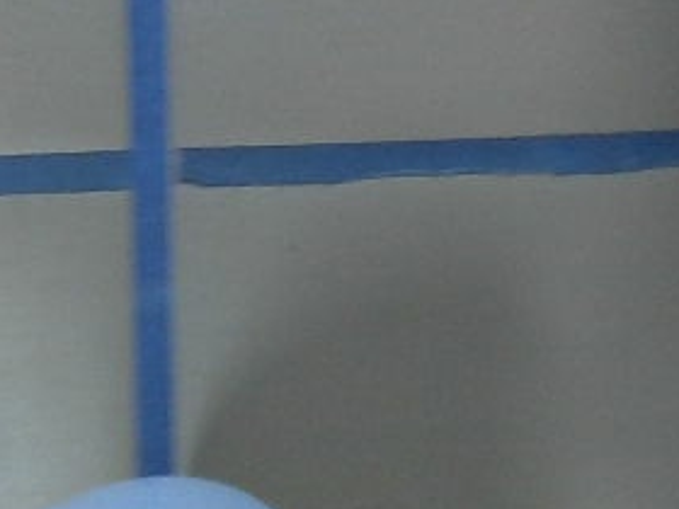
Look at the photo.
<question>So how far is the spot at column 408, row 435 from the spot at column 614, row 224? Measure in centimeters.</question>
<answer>7.3 cm</answer>
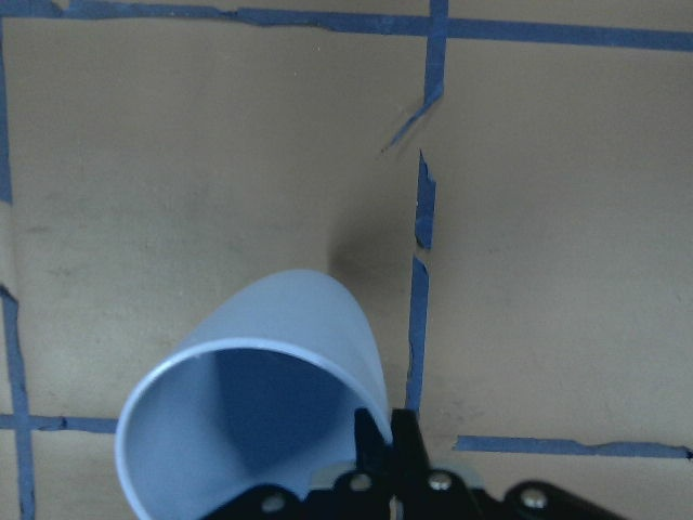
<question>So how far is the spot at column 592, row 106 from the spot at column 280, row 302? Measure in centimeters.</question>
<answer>20.3 cm</answer>
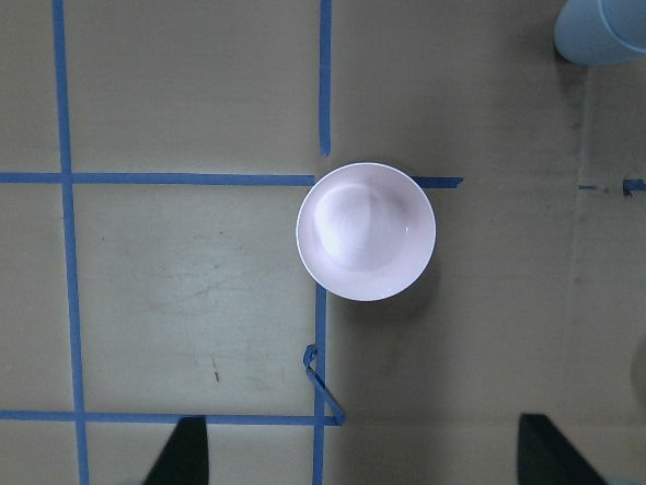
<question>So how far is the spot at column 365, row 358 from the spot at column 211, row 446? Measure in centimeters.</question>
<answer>18.0 cm</answer>
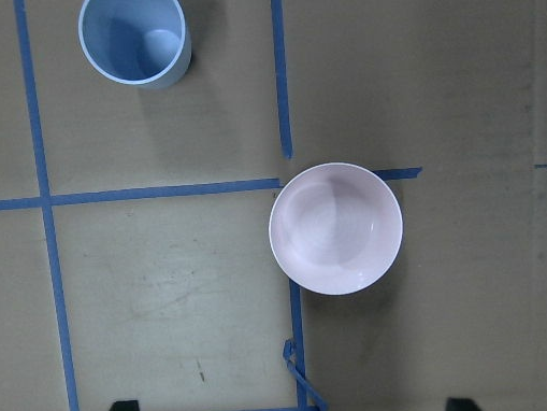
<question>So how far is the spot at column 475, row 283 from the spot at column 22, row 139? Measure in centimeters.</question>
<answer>46.6 cm</answer>
